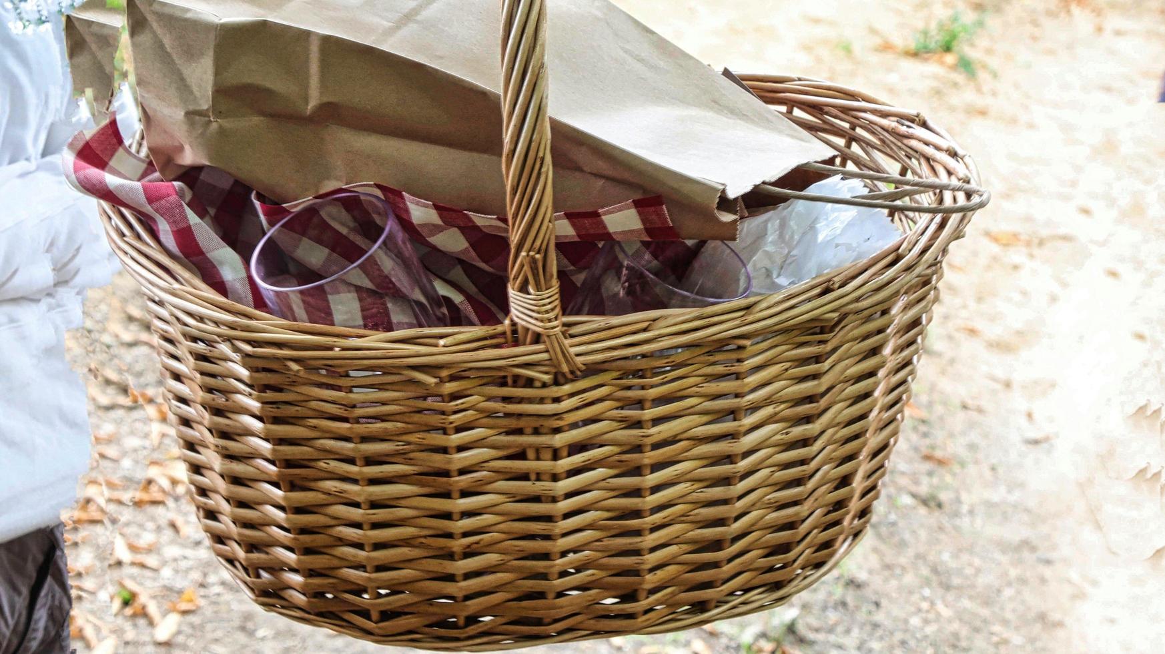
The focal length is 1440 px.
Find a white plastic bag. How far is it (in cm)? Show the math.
Pixel: (805, 239)
Opposite edges: (691, 274), (885, 213)
Size in the image = √((885 - 691)² + (274 - 213)²) = 203 px
True size ≈ 11.1 cm
Depth = focal length × true size / size in the image = 1440 × 11.1 / 203 = 78.7 cm
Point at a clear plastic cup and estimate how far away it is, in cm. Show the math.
Pixel: (343, 266)
Opposite edges: (260, 240), (444, 303)
Size in the image = √((444 - 260)² + (303 - 240)²) = 194 px
True size ≈ 9.4 cm
Depth = focal length × true size / size in the image = 1440 × 9.4 / 194 = 69.8 cm
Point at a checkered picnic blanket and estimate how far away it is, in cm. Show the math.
Pixel: (376, 299)
Opposite edges: (69, 179), (679, 276)
Size in the image = √((679 - 69)² + (276 - 179)²) = 618 px
True size ≈ 31.1 cm
Depth = focal length × true size / size in the image = 1440 × 31.1 / 618 = 72.5 cm
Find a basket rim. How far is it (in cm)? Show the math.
Pixel: (588, 327)
Opposite edges: (155, 291), (973, 179)
Size in the image = √((973 - 155)² + (291 - 179)²) = 826 px
True size ≈ 39.6 cm
Depth = focal length × true size / size in the image = 1440 × 39.6 / 826 = 69.0 cm
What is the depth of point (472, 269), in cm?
75.7
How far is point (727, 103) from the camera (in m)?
0.746
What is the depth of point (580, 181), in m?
0.689
